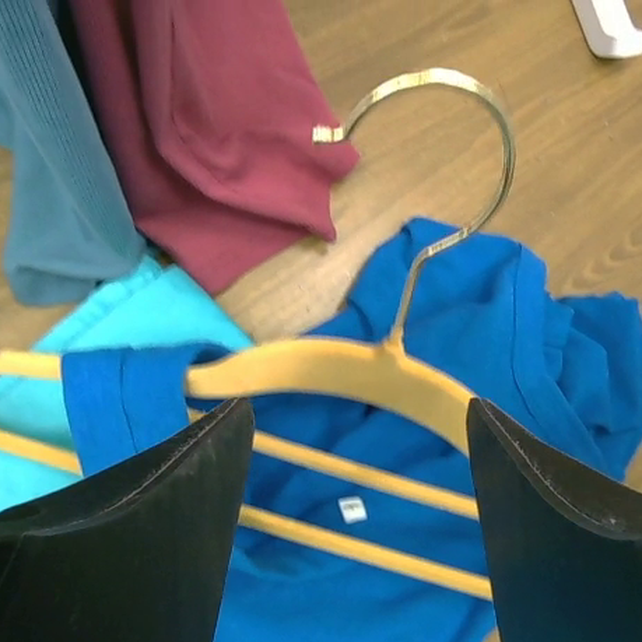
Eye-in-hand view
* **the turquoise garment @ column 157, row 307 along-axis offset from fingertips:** 0.124 m
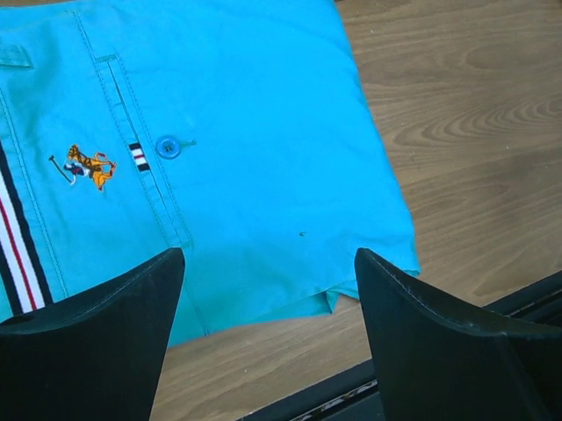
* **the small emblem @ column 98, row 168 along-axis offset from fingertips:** 0.077 m
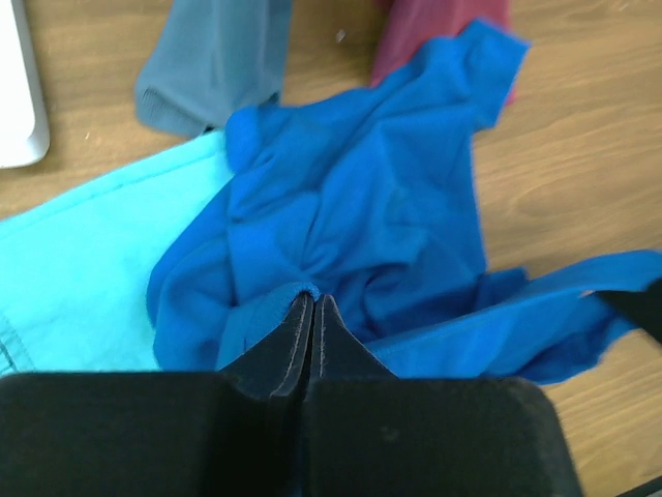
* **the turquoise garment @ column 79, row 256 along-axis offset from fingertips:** 0.061 m
